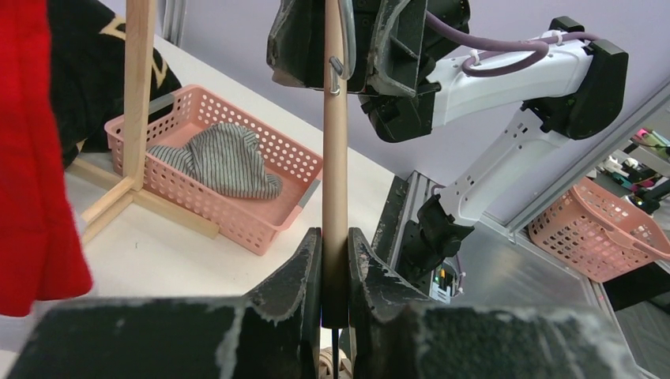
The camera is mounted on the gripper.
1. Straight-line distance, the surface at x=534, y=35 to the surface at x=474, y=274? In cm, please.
That's roughly 49.7 centimeters.
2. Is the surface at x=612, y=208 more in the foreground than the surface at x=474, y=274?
Nope
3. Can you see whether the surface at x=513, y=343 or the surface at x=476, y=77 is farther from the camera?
The surface at x=476, y=77 sits farther back.
